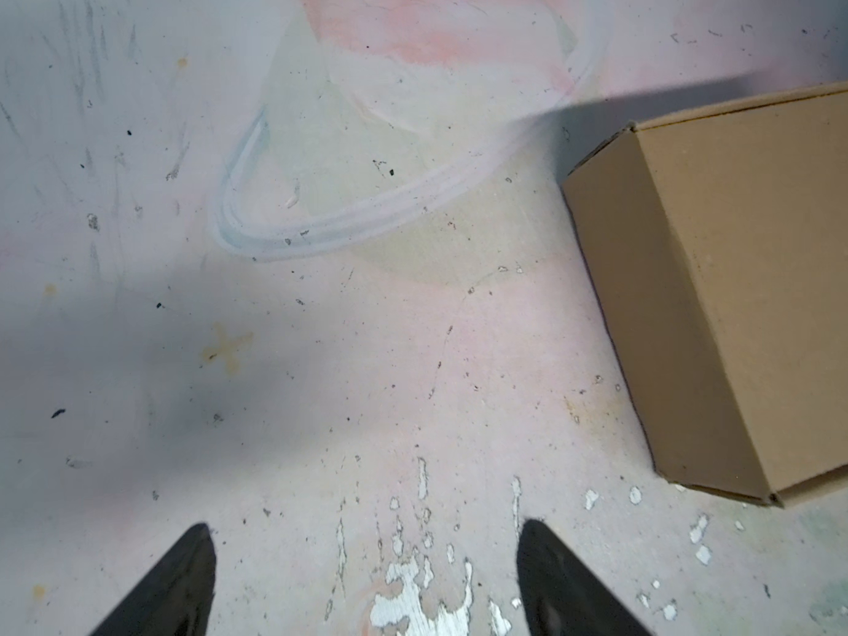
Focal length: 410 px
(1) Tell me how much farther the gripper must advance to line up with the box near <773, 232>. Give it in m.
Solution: roughly 0.107 metres
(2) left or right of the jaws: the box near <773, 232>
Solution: right
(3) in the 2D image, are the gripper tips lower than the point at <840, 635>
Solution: no
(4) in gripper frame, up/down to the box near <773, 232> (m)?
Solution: 0.033 metres up
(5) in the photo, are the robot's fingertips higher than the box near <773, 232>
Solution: no
